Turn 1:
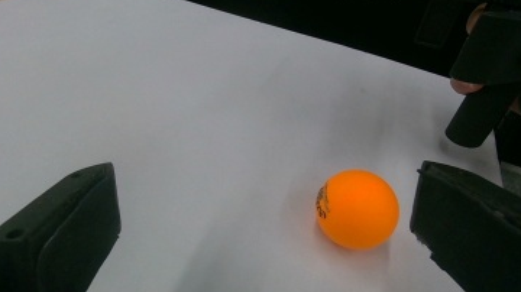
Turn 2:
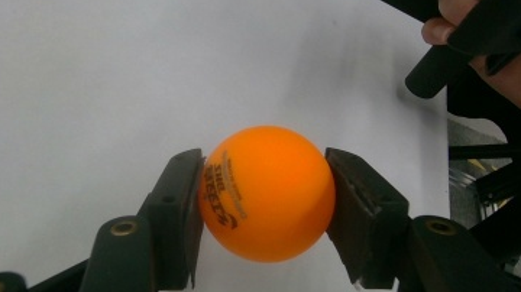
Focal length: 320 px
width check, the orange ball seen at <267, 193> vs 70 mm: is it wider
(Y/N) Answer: N.
